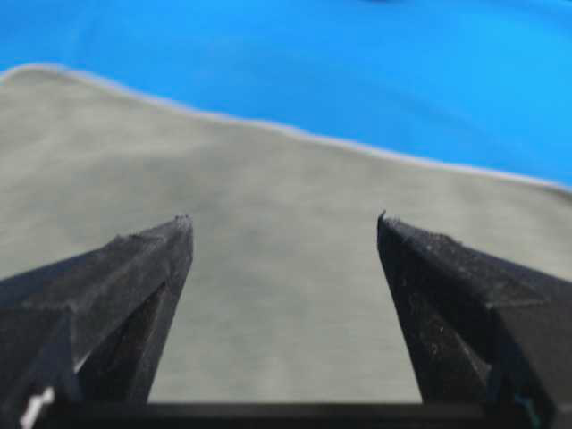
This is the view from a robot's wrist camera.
(1) What's the depth to point (527, 27)? No need to be exact.
Solution: 23 inches.
(2) Out of point (94, 75) and point (256, 262), which one is the farther away?
Solution: Point (94, 75).
(3) What's the distance from my viewpoint to point (418, 197)? No need to be exact.
Solution: 17 inches.
(4) Verify: point (399, 394) has smaller depth from the camera than point (164, 156).
Solution: Yes.
(5) From this vantage point, how far off is point (19, 78)? No need to be exact.
Solution: 18 inches.
